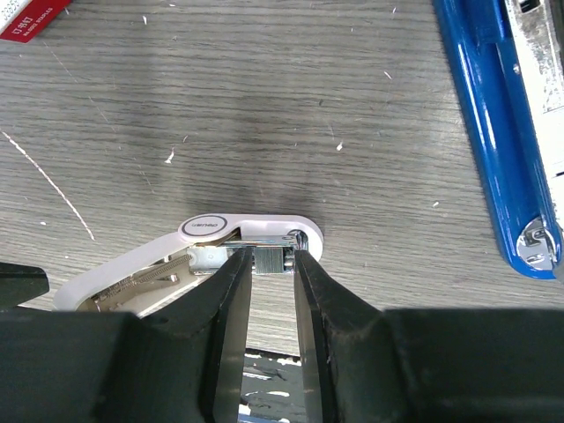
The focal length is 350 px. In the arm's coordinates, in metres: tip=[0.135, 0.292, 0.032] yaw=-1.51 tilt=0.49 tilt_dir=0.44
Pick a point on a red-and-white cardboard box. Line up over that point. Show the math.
Red-and-white cardboard box: at (24, 18)
Spot straight below the gripper: (275, 248)
Offset right in the picture ≈ -0.099 m
Offset up in the picture ≈ 0.093 m
Picture right, in the arm's axes = (cos(yaw), sin(yaw)) = (cos(-1.51), sin(-1.51)) = (0.061, -0.998)
Picture up, in the arm's axes = (-sin(yaw), cos(yaw)) = (0.998, 0.061)
Move = offset right × picture right + offset up × picture up = -0.099 × (0.061, -0.998) + 0.093 × (0.998, 0.061) = (0.087, 0.104) m
Target = tip + move = (0.135, 0.292) + (0.087, 0.104) = (0.222, 0.396) m
Distance to move = √(0.087² + 0.104²) = 0.136 m
Lined up already (within 0.02 m)? 0.136 ≥ 0.02, so no
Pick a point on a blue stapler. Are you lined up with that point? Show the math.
Blue stapler: at (502, 43)
Spot straight below the gripper: (275, 248)
Offset right in the picture ≈ 0.072 m
Offset up in the picture ≈ 0.083 m
Picture right, in the arm's axes = (cos(yaw), sin(yaw)) = (cos(-1.51), sin(-1.51)) = (0.061, -0.998)
Picture up, in the arm's axes = (-sin(yaw), cos(yaw)) = (0.998, 0.061)
Move = offset right × picture right + offset up × picture up = 0.072 × (0.061, -0.998) + 0.083 × (0.998, 0.061) = (0.087, -0.067) m
Target = tip + move = (0.135, 0.292) + (0.087, -0.067) = (0.222, 0.225) m
Distance to move = √(0.087² + (-0.067)²) = 0.110 m
Lined up (within 0.02 m)? 0.110 ≥ 0.02, so no
